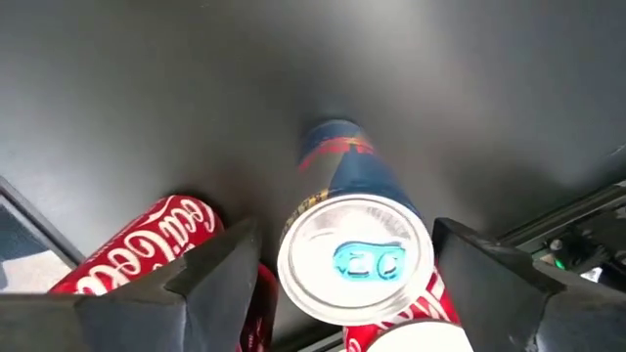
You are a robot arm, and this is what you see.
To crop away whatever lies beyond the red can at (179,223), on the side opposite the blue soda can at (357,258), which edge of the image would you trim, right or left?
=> left
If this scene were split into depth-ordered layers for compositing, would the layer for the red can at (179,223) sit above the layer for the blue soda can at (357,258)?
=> no
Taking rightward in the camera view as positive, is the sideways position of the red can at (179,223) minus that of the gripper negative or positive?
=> negative
